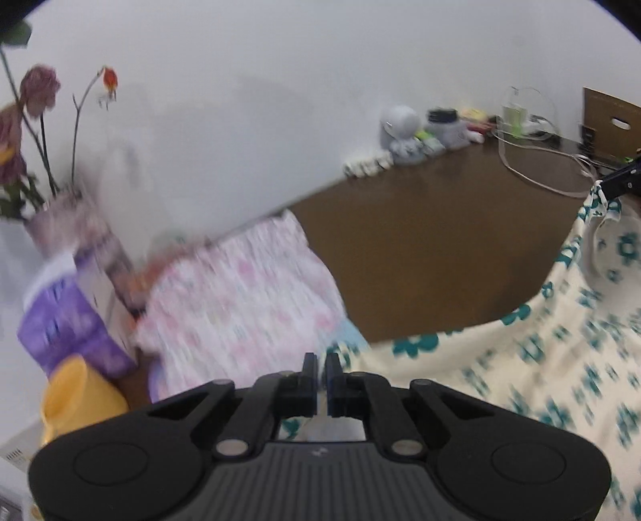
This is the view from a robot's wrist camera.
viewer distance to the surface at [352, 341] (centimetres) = 28.3
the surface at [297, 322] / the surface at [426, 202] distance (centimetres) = 30.9
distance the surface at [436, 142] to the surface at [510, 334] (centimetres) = 55.8
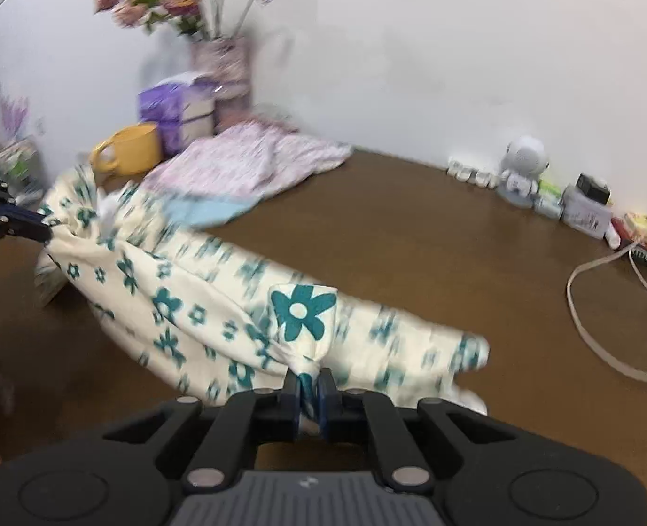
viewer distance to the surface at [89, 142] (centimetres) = 111.6
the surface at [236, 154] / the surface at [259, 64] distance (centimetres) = 34.1
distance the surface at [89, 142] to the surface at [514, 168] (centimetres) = 142.0
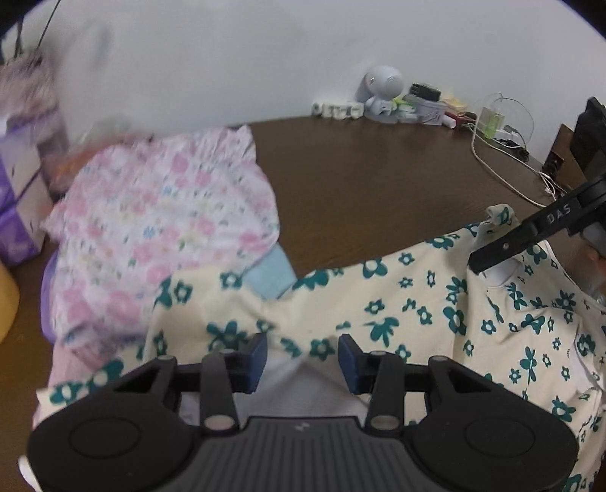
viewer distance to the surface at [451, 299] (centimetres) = 21.0
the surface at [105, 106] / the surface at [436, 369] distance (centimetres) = 53.4
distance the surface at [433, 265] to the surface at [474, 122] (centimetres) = 70.5
